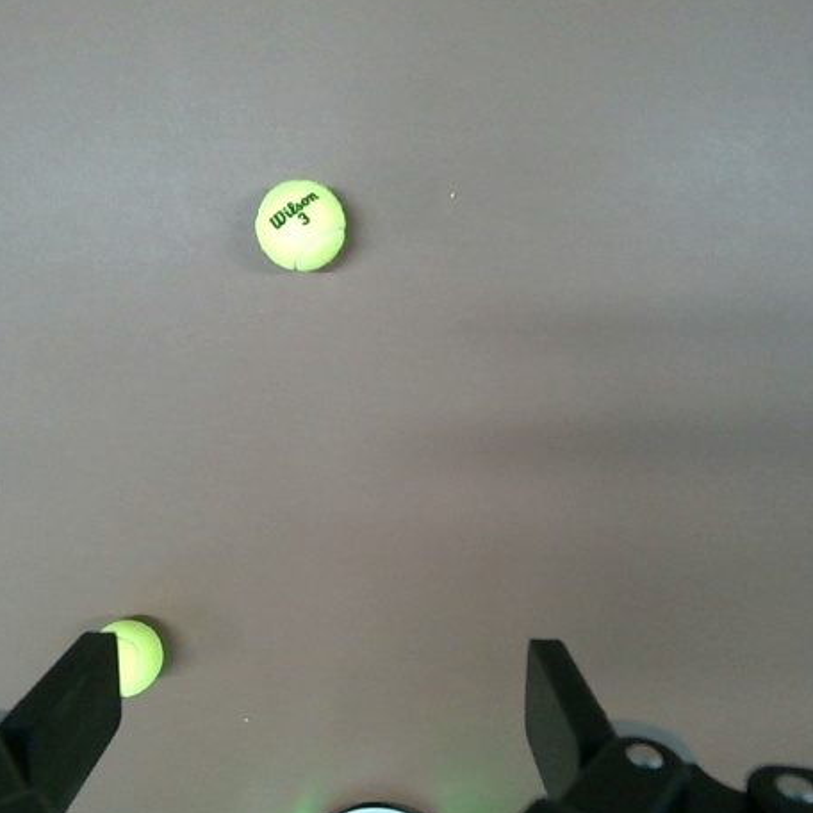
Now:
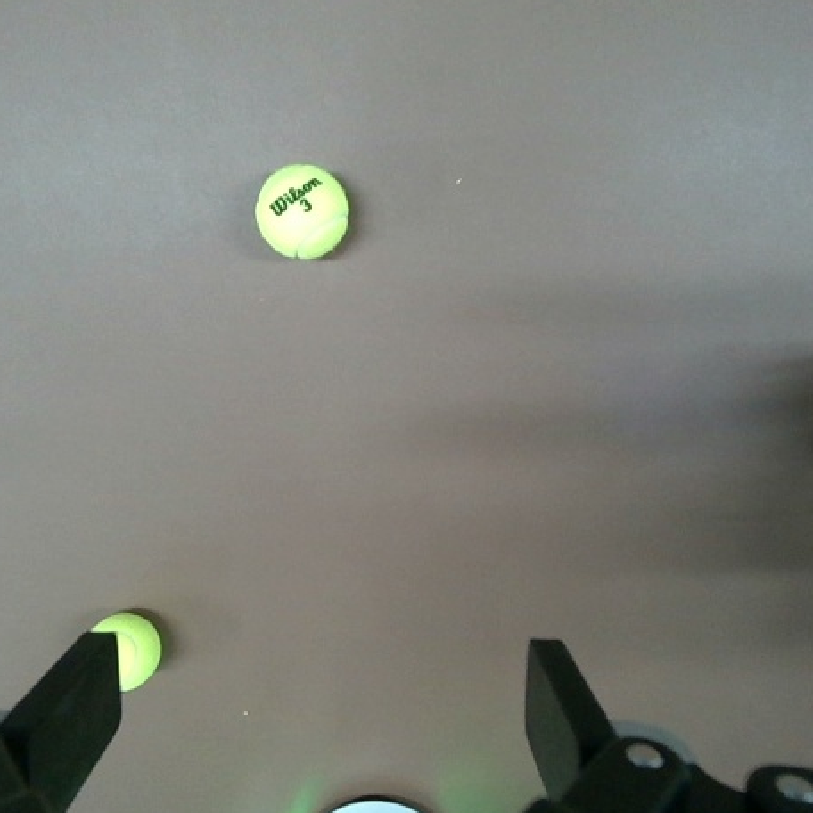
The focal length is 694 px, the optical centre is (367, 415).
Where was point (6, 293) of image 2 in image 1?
[14, 306]
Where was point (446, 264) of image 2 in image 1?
[441, 276]
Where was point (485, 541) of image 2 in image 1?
[482, 546]
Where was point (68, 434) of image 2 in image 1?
[73, 443]
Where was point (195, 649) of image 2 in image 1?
[197, 656]
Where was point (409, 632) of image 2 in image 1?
[407, 637]
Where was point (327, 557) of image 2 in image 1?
[326, 563]
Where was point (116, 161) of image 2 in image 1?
[121, 178]
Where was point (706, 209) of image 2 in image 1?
[692, 221]
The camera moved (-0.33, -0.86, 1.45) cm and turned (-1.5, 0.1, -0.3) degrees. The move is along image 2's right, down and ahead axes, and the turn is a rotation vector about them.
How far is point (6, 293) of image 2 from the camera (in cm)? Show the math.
In image 1: (14, 306)
Lens distortion: small
Without the rotation = (14, 306) rotated by (1.5, -0.1, 0.3) degrees = (12, 285)
Disparity in y = 285 - 293 = -8 px, too small to triangulate
Depth by eye ~ 57.5 cm
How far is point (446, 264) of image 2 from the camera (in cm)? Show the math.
In image 1: (441, 276)
Lens distortion: small
Without the rotation = (441, 276) rotated by (1.5, -0.1, 0.3) degrees = (441, 257)
Disparity in y = 257 - 264 = -7 px, too small to triangulate
Depth by eye ~ 56.0 cm
